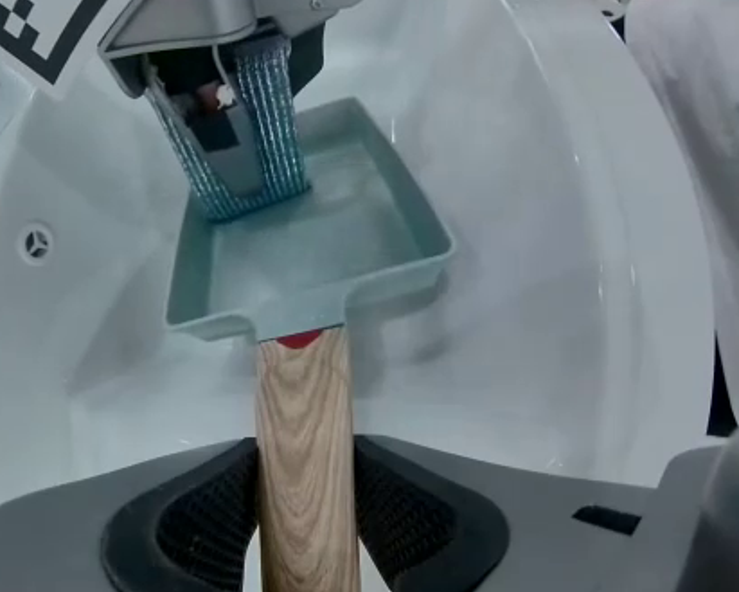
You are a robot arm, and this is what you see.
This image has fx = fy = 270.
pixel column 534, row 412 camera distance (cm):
15
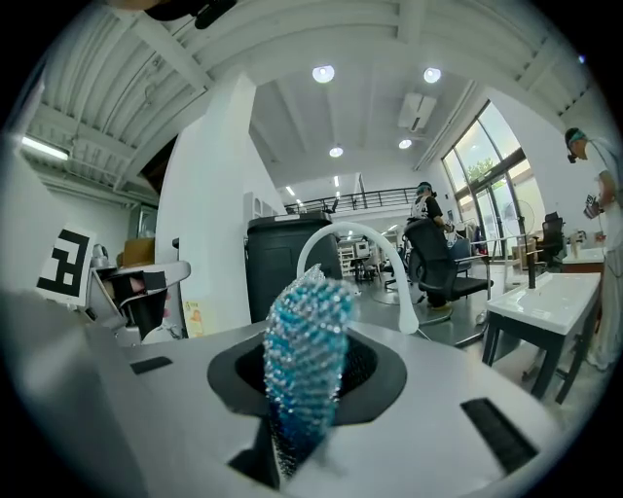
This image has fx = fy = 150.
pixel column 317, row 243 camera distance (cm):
81
